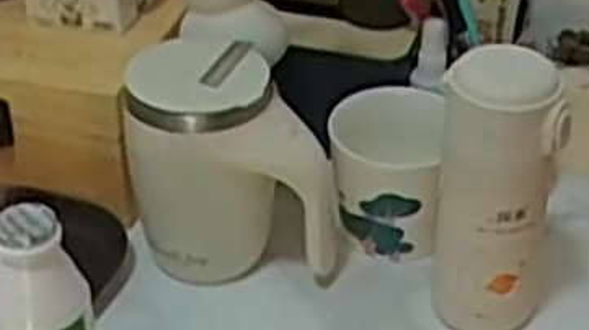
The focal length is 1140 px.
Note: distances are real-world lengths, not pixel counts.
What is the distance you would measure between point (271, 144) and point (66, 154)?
0.159 meters

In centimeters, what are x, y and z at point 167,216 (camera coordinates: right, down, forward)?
(-7.8, 3.1, 71.1)

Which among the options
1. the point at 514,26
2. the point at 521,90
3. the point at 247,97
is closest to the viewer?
the point at 521,90

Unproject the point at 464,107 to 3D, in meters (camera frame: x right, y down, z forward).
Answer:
(0.091, -0.031, 0.606)

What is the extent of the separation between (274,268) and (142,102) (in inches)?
5.96

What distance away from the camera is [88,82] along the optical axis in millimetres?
741

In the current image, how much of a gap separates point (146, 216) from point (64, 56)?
0.415 ft

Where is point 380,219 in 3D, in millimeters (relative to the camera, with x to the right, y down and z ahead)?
(56, 35, 737)

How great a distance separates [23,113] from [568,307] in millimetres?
376

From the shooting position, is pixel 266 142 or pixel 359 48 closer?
pixel 266 142

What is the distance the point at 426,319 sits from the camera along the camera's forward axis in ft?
2.325

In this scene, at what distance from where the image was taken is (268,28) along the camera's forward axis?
0.765 m

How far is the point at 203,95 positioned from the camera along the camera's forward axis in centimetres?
66.9

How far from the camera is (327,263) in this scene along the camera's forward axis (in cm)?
71.8

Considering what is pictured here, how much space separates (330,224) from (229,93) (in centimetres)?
10.9

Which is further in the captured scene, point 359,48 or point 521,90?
point 359,48

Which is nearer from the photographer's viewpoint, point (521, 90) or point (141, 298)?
point (521, 90)

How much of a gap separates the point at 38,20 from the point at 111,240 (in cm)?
16.1

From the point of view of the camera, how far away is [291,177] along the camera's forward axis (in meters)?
0.688

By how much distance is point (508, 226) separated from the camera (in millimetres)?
644

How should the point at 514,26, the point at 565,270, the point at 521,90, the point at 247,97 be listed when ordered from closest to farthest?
the point at 521,90 < the point at 247,97 < the point at 565,270 < the point at 514,26

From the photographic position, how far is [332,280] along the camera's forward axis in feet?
2.394

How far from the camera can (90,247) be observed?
75.9cm
